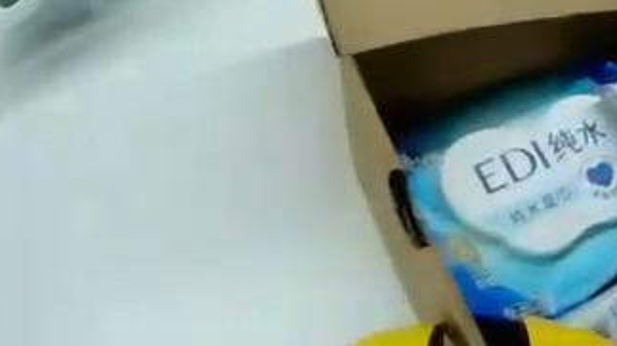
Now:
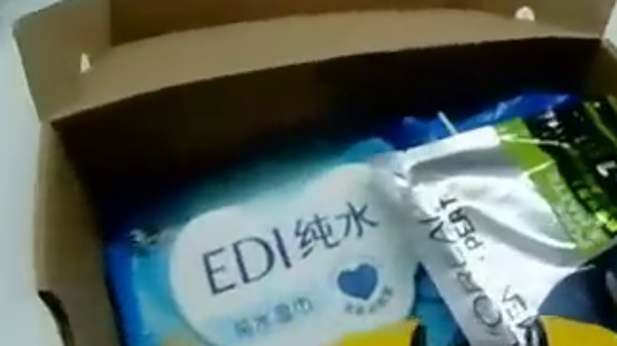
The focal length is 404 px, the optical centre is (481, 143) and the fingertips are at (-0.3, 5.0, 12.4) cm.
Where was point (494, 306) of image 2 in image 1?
out of view
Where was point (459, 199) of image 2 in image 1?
out of view
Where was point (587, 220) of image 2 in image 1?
out of view
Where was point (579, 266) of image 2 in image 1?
out of view
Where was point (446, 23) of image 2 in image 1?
out of view
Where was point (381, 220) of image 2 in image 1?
[607, 132]
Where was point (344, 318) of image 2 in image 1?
[595, 202]
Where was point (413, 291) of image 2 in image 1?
out of view
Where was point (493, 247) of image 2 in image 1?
out of view
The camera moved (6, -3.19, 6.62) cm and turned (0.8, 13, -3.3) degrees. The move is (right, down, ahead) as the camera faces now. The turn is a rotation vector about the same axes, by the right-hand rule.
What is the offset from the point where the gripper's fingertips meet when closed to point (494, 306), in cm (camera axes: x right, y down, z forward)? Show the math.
Same point in image 1: out of view, so can't triangulate
Depth by eye: about 13.1 cm
Right of the camera: about 0.5 cm
Down from the camera: about 5.6 cm
From the fingertips = (right, down, depth) - fingertips = (0.5, 5.6, 13.1) - (-0.3, 5.0, 12.4) = (0.8, 0.6, 0.7) cm
Is that point where the fingertips would close? maybe
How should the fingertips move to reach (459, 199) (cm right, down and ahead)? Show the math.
Same point in image 1: out of view, so can't triangulate
Depth by eye: about 16.0 cm
Right of the camera = (x - centre x) * depth / focal length = (459 - 481) * 16.0 / 404 = -0.9 cm
Down from the camera = (y - centre y) * depth / focal length = (199 - 143) * 16.0 / 404 = 2.2 cm
From the fingertips = (right, down, depth) - fingertips = (-0.9, 2.2, 16.0) - (-0.3, 5.0, 12.4) = (-0.6, -2.8, 3.6) cm
Is that point where the fingertips would close? no
